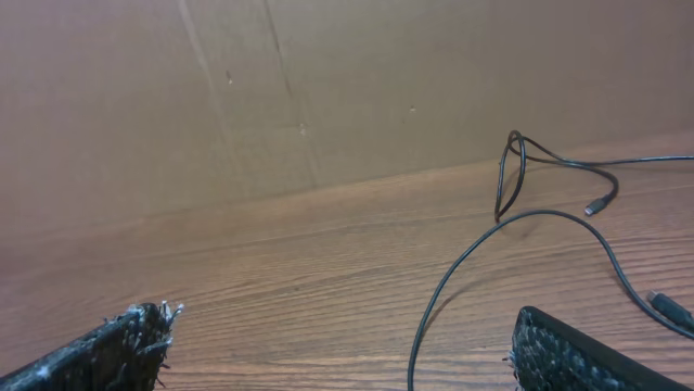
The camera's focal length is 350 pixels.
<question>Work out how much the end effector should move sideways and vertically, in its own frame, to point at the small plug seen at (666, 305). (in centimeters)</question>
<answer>right by 24.8 cm; down by 11.9 cm</answer>
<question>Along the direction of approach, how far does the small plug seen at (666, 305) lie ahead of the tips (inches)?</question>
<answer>5.5 in</answer>
